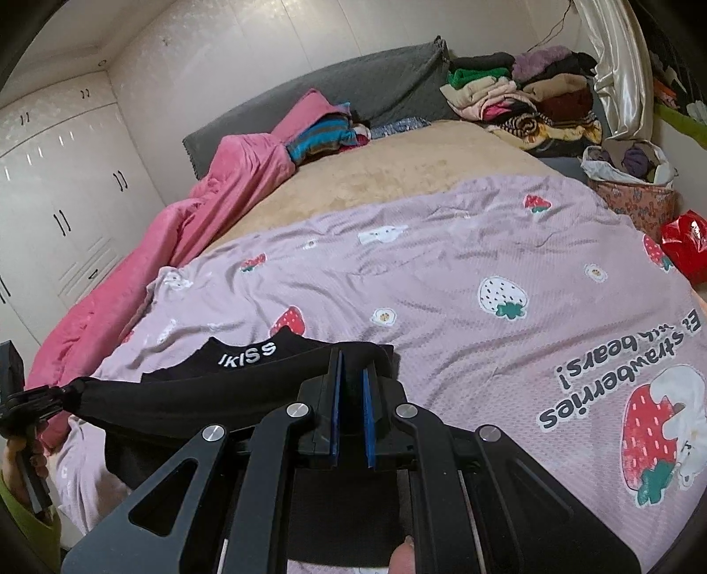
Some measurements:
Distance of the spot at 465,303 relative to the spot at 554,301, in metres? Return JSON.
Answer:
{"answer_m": 0.11}
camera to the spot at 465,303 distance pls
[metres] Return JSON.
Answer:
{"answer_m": 0.30}
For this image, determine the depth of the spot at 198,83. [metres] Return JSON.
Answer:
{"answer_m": 1.55}
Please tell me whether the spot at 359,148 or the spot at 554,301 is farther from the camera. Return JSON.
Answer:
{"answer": "spot at 359,148"}
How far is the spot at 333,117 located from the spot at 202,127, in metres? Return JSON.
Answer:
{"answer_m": 1.28}
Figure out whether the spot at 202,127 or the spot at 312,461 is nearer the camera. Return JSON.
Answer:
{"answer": "spot at 312,461"}
